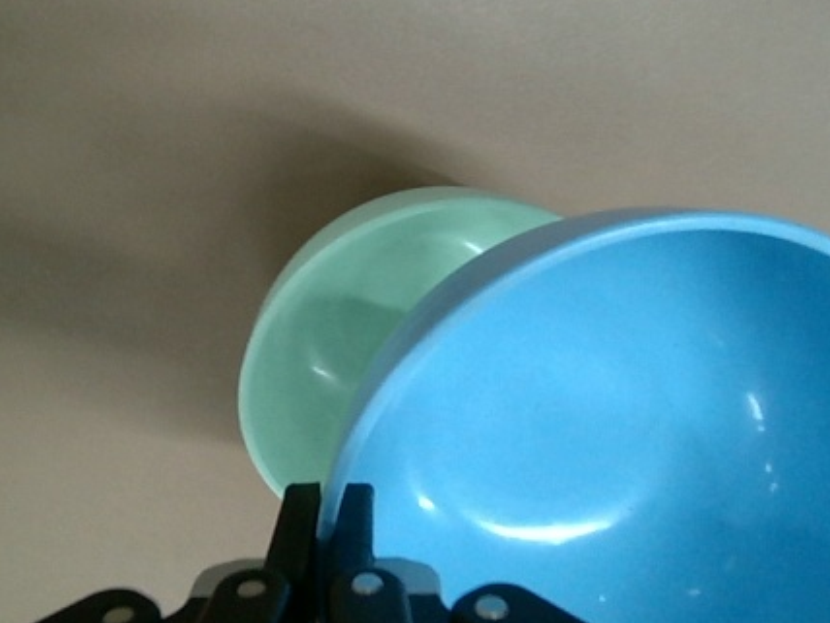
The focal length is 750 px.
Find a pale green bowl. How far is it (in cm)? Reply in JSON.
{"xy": [351, 332], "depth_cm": 26.6}
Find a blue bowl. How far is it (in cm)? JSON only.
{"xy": [662, 429], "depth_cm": 19.0}
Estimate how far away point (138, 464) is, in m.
0.298
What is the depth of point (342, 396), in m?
0.270
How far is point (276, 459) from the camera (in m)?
0.248
